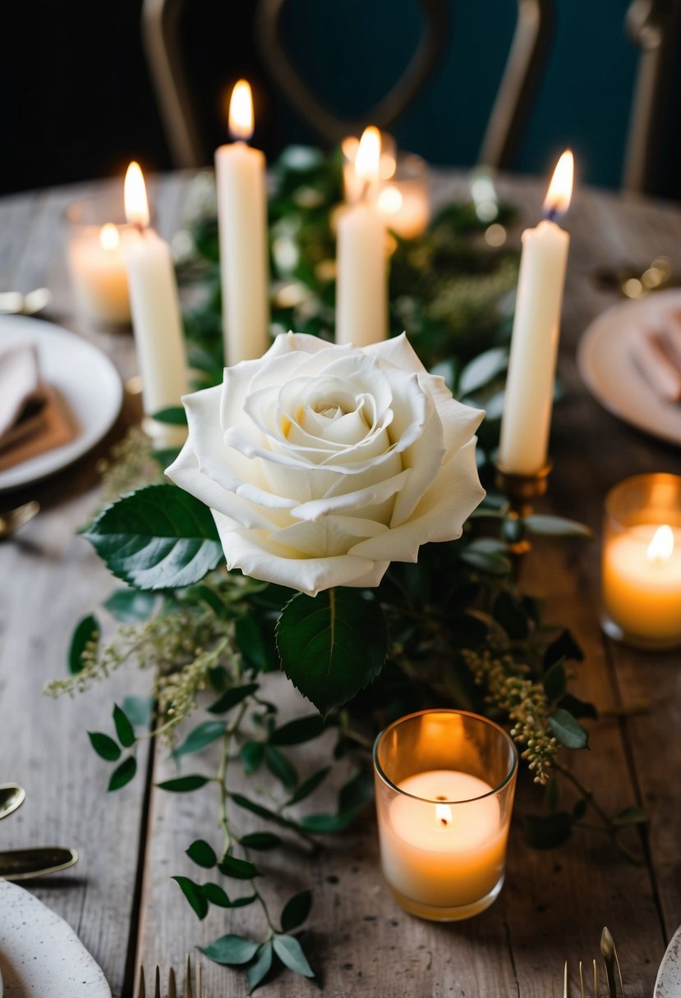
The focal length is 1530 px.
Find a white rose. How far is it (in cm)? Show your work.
Pixel: (328, 461)
Edge pixels: (170, 467), (472, 458)
Apparent size = sqrt((472 - 170)^2 + (467 - 458)^2) = 302 px
Real size ≈ 11.4 cm
Distance = focal length * real size / apparent size = 1530 * 11.4 / 302 = 57.8 cm
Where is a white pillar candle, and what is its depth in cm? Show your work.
Pixel: (536, 334)
Edge pixels: (518, 472), (563, 155)
Apparent size = sqrt((563 - 518)^2 + (472 - 155)^2) = 320 px
Real size ≈ 14.6 cm
Distance = focal length * real size / apparent size = 1530 * 14.6 / 320 = 69.8 cm
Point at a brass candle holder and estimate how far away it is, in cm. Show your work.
Pixel: (522, 503)
Edge pixels: (517, 580), (524, 475)
Apparent size = sqrt((524 - 517)^2 + (580 - 475)^2) = 105 px
Real size ≈ 5.0 cm
Distance = focal length * real size / apparent size = 1530 * 5.0 / 105 = 72.9 cm
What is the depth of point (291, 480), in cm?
56.6
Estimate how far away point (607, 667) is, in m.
0.760
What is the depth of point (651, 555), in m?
0.762
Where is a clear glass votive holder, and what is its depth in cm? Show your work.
Pixel: (444, 812)
Edge pixels: (444, 710), (444, 919)
Apparent size = 919 - 710 = 209 px
Real size ≈ 8.5 cm
Distance = focal length * real size / apparent size = 1530 * 8.5 / 209 = 62.2 cm
